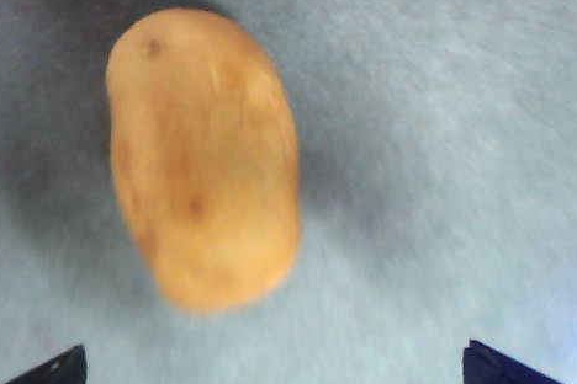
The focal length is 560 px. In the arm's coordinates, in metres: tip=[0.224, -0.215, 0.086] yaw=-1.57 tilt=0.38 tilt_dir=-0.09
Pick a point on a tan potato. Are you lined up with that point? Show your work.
Tan potato: at (202, 126)
Spot straight below the gripper: (270, 323)
Gap right in the picture ~ -0.019 m
Gap up in the picture ~ 0.063 m
Picture right, in the arm's axes = (cos(yaw), sin(yaw)) = (cos(-1.57), sin(-1.57)) = (0.001, -1.000)
Picture up, in the arm's axes = (-sin(yaw), cos(yaw)) = (1.000, 0.001)
Move = gap right * picture right + gap up * picture up = -0.019 * (0.001, -1.000) + 0.063 * (1.000, 0.001) = (0.063, 0.019) m
Goal = tip + move = (0.224, -0.215) + (0.063, 0.019) = (0.287, -0.196) m
Length of the move = sqrt(0.063**2 + 0.019**2) = 0.066 m
Lined up (within 0.02 m)? 0.066 >= 0.02, so no
